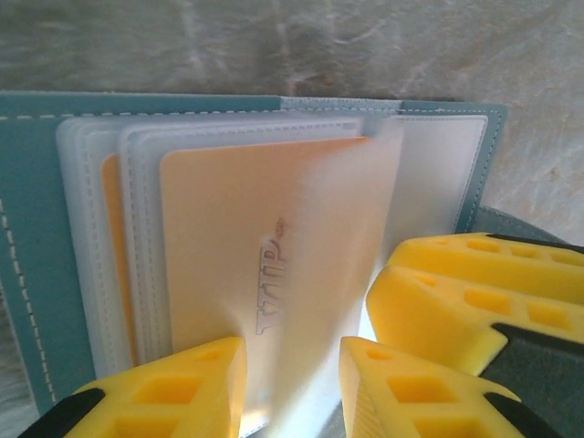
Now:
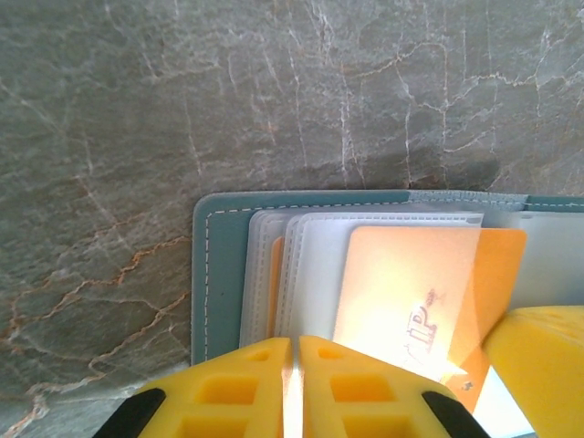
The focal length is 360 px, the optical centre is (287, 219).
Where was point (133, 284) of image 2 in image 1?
out of view
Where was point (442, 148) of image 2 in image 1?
[330, 37]
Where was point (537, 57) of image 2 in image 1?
out of view
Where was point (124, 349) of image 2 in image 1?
out of view
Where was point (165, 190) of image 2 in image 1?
out of view
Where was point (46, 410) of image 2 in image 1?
out of view
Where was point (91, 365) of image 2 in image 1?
out of view
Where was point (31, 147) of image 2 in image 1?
out of view
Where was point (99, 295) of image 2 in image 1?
out of view
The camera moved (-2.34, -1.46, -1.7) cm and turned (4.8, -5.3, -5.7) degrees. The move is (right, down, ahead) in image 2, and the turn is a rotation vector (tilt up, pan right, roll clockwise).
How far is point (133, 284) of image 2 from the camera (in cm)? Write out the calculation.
Match in image 1: out of view, so can't triangulate
Estimated depth ≈ 7.8 cm
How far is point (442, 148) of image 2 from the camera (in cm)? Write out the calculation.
Match in image 1: (330, 37)
Lens distortion: small
Without the rotation = (330, 37) rotated by (-4.8, 5.3, 5.7) degrees = (378, 77)
Shift in y = 77 - 148 = -71 px
Pixels from centre = 77 - 219 = -142 px
Depth = (focal length * move down - pixels from centre * move ahead) / shift = (360 * (-1.46) - (-142) * (-1.7)) / (-71) = (-525.6 - 241.4) / (-71) = -767 / (-71) = 10.8 cm
